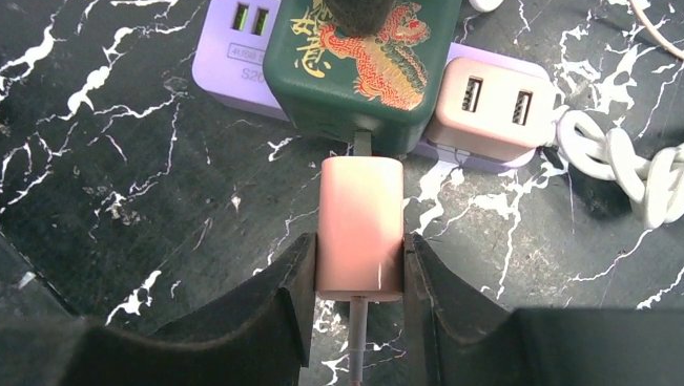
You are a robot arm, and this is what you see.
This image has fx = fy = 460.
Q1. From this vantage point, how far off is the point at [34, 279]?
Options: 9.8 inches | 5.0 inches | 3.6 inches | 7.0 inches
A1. 9.8 inches

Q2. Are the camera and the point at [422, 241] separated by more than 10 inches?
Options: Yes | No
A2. No

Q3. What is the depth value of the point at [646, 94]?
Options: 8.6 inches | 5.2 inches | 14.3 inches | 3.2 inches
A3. 8.6 inches

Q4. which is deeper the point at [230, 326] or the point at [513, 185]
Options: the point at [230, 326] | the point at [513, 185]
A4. the point at [513, 185]

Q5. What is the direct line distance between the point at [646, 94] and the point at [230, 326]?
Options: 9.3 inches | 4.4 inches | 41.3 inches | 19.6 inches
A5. 9.3 inches

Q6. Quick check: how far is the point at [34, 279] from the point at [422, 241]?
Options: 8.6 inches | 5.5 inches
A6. 8.6 inches

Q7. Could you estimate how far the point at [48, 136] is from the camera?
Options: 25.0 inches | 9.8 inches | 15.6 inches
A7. 9.8 inches

